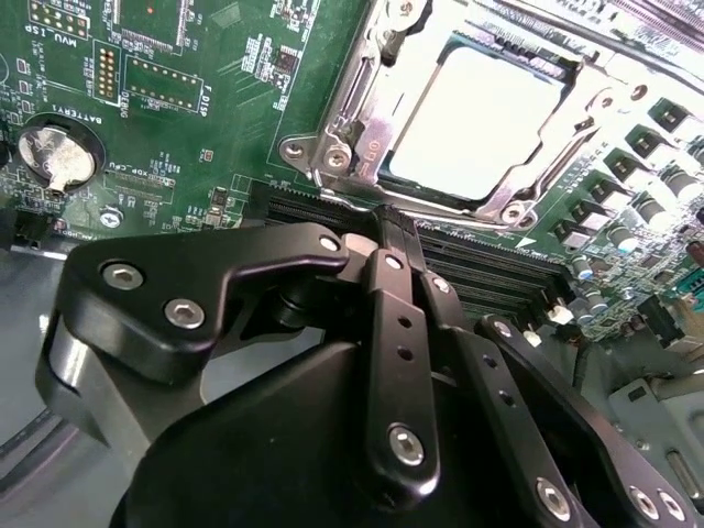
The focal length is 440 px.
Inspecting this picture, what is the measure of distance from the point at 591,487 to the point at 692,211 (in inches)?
5.78

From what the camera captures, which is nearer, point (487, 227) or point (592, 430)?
point (592, 430)

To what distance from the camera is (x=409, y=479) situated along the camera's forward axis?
61mm

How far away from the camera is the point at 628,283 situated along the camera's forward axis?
0.208 m

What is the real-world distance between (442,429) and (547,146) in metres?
0.101

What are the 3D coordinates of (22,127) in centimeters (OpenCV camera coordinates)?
(-9.3, -3.8, 12.1)

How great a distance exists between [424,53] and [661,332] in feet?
0.608

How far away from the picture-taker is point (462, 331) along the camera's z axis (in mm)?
102

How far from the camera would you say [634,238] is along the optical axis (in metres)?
0.172

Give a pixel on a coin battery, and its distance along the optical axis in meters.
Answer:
(55, 154), 0.127 meters

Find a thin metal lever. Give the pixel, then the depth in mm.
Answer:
[363, 59], 115 mm

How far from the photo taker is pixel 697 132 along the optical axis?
14.1 centimetres

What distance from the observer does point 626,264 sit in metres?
0.197

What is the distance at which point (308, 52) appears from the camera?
118 mm

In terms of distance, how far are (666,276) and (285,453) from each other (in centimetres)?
21.4

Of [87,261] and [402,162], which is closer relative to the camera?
[87,261]

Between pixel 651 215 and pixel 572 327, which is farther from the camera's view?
pixel 572 327

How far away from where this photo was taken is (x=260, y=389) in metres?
0.070

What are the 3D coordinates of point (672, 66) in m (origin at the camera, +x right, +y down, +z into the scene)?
(0.097, -0.059, 0.130)

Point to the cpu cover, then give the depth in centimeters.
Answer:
(359, 105), 12.3 centimeters
